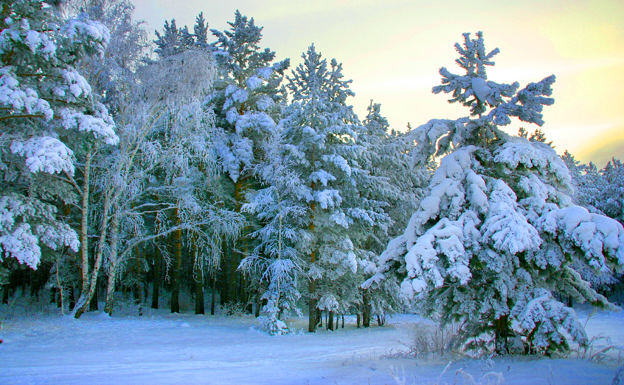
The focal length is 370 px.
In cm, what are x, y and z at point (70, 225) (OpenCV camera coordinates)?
(-1048, 143, 1587)

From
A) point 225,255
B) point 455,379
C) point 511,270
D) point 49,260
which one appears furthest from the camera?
point 225,255

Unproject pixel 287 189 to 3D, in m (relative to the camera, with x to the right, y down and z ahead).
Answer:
(-1.03, -0.12, 15.26)

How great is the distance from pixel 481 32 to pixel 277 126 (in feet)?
29.8

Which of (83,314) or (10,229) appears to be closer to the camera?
(10,229)

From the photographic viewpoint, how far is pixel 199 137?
1548cm

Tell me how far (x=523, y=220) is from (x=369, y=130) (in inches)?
582

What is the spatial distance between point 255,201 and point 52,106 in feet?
24.5

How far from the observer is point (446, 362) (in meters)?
7.08

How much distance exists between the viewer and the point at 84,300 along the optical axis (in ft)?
45.2

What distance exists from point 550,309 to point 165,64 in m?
15.6

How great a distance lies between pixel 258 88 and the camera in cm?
1928

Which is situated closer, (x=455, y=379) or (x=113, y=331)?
(x=455, y=379)

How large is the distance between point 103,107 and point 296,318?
16.7 m

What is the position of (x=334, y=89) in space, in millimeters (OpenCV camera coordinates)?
(1031, -4680, 16672)

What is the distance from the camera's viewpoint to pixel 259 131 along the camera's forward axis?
1780 cm

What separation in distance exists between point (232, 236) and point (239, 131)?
16.6 ft

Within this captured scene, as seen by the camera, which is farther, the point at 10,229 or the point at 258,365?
the point at 10,229

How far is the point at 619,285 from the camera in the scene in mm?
31938

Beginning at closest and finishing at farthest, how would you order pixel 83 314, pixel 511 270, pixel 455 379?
pixel 455 379
pixel 511 270
pixel 83 314

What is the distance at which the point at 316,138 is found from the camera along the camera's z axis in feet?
49.9

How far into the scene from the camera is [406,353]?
27.1 ft

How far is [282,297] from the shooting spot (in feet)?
49.3
